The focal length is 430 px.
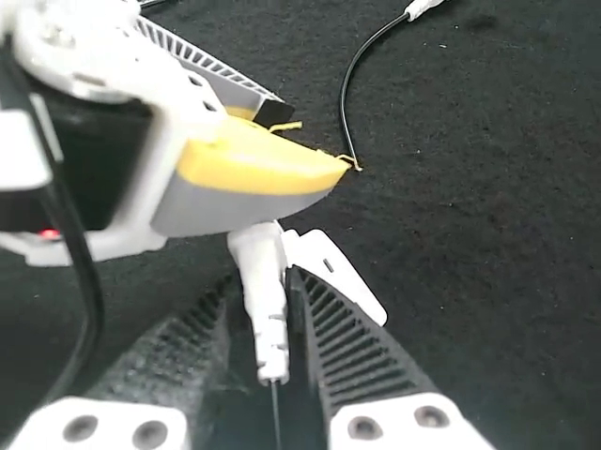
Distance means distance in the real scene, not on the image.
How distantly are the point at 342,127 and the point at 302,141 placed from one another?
0.023m

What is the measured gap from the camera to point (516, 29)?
26.5 centimetres

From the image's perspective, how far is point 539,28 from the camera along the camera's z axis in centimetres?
26.6

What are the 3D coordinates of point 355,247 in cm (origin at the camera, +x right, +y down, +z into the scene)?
(2.8, 1.4, 19.7)

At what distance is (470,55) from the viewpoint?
0.254 metres

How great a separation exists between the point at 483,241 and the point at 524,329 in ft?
0.137

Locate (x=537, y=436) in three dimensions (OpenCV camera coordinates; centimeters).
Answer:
(9.3, 8.4, 16.3)

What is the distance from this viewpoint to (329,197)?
209 millimetres

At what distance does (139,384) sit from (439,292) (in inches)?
5.55

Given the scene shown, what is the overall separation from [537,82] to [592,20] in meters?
0.076

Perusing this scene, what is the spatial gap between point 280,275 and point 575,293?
14.5 centimetres

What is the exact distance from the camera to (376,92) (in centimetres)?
24.0

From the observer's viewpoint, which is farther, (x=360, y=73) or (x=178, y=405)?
(x=360, y=73)

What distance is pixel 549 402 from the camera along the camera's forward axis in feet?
0.554

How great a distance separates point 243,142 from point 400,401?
0.202 ft

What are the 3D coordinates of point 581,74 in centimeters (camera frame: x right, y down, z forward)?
(16.7, -8.5, 24.9)

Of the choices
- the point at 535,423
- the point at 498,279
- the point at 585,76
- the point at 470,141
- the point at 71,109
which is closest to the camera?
the point at 71,109

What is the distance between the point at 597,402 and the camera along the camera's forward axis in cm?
16.9

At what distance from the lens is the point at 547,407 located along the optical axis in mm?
168

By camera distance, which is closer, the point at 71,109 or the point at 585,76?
the point at 71,109

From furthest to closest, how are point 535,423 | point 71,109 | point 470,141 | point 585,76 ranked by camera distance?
point 585,76
point 470,141
point 535,423
point 71,109

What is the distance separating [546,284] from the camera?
0.191 m
